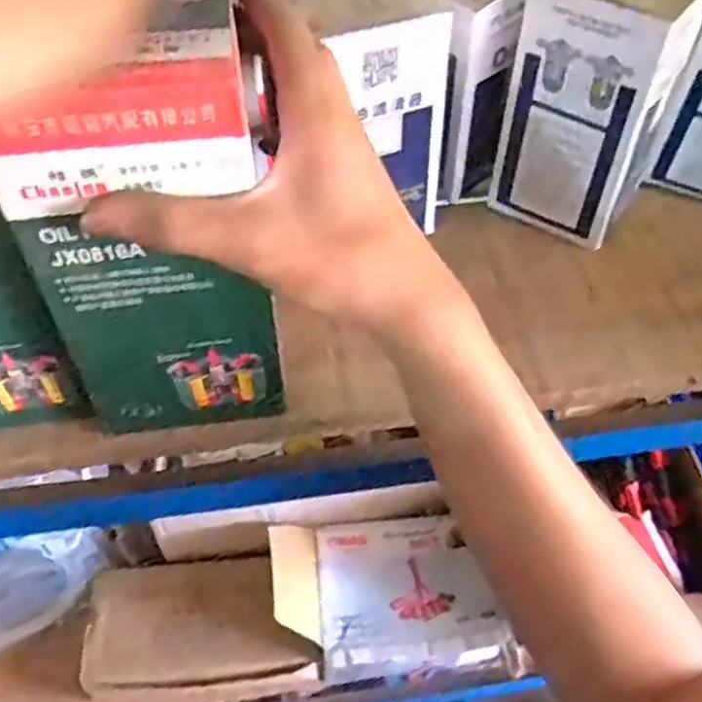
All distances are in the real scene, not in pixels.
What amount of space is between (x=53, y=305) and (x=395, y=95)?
0.709 feet

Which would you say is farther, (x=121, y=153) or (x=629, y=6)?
(x=629, y=6)

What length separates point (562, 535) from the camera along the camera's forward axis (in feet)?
1.117

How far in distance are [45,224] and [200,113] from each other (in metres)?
0.082

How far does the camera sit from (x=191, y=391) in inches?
15.22

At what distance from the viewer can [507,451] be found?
33.2 cm

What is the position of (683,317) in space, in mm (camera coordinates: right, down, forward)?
(211, -21, 455)

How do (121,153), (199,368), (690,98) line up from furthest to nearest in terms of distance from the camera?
(690,98), (199,368), (121,153)

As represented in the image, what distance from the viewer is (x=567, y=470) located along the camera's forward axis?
0.349m

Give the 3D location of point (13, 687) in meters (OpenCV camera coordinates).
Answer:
(-0.379, 0.380, 0.840)

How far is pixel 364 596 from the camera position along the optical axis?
79.6 cm

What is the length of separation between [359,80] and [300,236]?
14.2 cm

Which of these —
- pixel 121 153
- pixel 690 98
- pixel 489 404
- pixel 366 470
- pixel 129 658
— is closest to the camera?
pixel 121 153

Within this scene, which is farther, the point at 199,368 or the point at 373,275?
the point at 199,368

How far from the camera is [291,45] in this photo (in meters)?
0.313

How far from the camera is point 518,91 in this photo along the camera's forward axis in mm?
462

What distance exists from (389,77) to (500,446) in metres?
0.212

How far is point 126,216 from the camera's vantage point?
290 mm

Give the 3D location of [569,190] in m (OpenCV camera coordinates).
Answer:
(0.144, -0.106, 0.478)

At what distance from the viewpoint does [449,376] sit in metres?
0.322

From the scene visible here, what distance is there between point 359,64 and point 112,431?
23.5 centimetres

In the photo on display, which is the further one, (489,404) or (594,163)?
(594,163)

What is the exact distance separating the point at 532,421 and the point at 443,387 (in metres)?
0.048
